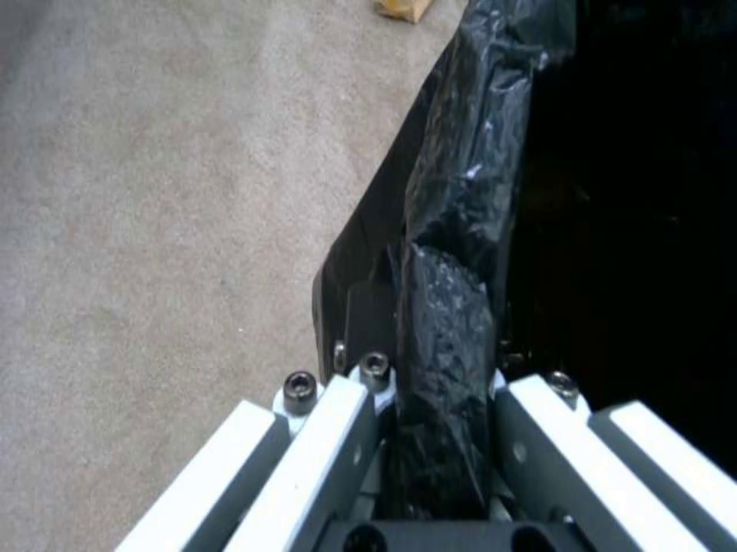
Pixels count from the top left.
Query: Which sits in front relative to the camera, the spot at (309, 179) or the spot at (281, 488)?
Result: spot at (281, 488)
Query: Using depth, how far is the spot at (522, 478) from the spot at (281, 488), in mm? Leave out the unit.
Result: 51
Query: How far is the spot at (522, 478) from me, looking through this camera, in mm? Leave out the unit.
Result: 81
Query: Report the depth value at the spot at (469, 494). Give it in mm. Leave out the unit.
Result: 80
